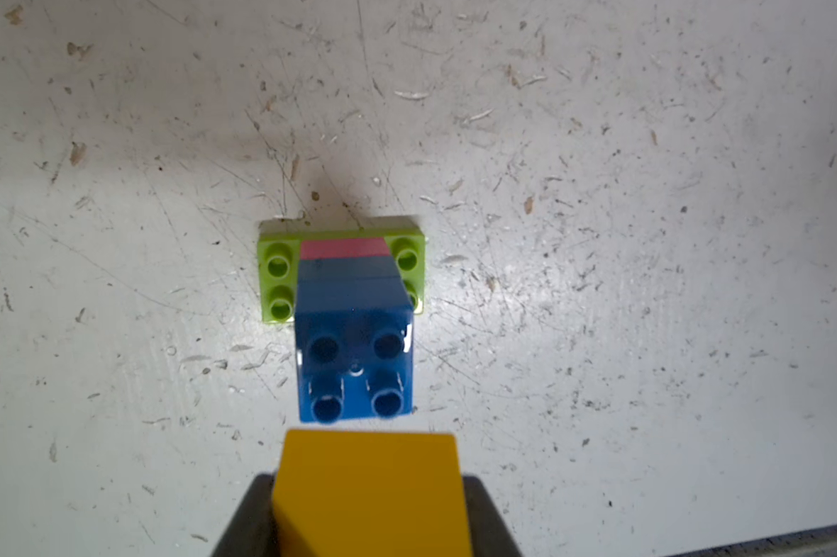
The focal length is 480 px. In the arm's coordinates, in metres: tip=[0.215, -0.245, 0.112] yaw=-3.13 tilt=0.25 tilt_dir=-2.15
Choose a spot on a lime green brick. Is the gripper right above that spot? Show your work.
Lime green brick: pixel (278, 246)
Going straight down, the gripper lands at: (350, 399)
Offset right in the picture: about -0.020 m
Offset up in the picture: about 0.024 m
Picture right, in the arm's axes = (cos(yaw), sin(yaw)) = (cos(-3.13), sin(-3.13)) = (-1.000, -0.012)
Picture up, in the arm's axes = (-sin(yaw), cos(yaw)) = (0.012, -1.000)
Move = offset right * picture right + offset up * picture up = -0.020 * (-1.000, -0.012) + 0.024 * (0.012, -1.000) = (0.020, -0.024) m
New position = tip + move = (0.215, -0.245) + (0.020, -0.024) = (0.235, -0.269) m
Distance to move = sqrt(0.020^2 + (-0.024)^2) = 0.031 m
Lined up (within 0.02 m)? 0.031 >= 0.02, so no
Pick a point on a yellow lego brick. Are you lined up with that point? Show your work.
Yellow lego brick: pixel (367, 497)
Going straight down, the gripper lands at: (350, 399)
Offset right in the picture: about -0.002 m
Offset up in the picture: about 0.017 m (measured in the arm's xy plane; from this camera angle, the point appears below the landing spot)
Picture right, in the arm's axes = (cos(yaw), sin(yaw)) = (cos(-3.13), sin(-3.13)) = (-1.000, -0.012)
Picture up, in the arm's axes = (-sin(yaw), cos(yaw)) = (0.012, -1.000)
Move = offset right * picture right + offset up * picture up = -0.002 * (-1.000, -0.012) + 0.017 * (0.012, -1.000) = (0.002, -0.017) m
New position = tip + move = (0.215, -0.245) + (0.002, -0.017) = (0.217, -0.262) m
Distance to move = sqrt(0.002^2 + (-0.017)^2) = 0.017 m
Lined up (within 0.02 m)? 0.017 < 0.02, so yes
